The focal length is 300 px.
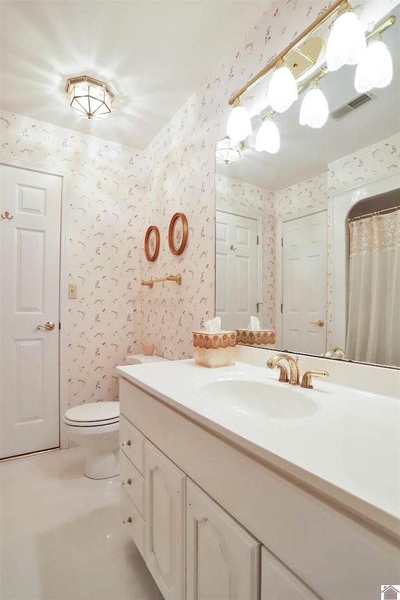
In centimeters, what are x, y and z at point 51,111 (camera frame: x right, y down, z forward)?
(-105, -133, 212)

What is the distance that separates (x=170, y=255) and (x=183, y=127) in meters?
0.87

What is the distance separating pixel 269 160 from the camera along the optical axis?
1.38 m

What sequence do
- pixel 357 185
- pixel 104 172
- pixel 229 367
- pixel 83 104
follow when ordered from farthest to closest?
pixel 104 172 > pixel 83 104 > pixel 229 367 > pixel 357 185

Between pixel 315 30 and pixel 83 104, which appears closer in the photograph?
pixel 315 30

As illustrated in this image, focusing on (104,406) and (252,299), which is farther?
(104,406)

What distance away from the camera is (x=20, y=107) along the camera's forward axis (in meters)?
2.07

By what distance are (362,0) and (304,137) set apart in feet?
1.37

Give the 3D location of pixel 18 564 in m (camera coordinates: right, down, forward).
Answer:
(-0.76, 1.10, 1.25)

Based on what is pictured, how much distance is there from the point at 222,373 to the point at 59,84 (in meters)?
2.00

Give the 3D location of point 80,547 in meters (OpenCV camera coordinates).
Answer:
(-0.53, 1.11, 1.35)

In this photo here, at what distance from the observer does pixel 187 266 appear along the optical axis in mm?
1949

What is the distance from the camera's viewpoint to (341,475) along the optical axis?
1.54 feet

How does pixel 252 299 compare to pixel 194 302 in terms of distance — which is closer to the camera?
pixel 252 299

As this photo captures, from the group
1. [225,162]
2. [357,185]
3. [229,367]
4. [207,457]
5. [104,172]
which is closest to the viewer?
[207,457]

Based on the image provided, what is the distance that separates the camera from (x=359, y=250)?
103 centimetres

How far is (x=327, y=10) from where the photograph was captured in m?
1.05

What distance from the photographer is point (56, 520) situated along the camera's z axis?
1.51 metres

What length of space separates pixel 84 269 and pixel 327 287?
1.90 metres

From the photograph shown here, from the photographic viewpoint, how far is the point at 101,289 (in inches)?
97.3

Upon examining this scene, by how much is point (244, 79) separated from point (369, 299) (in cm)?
126

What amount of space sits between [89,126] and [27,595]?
272cm

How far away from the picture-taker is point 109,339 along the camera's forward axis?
2.51 m
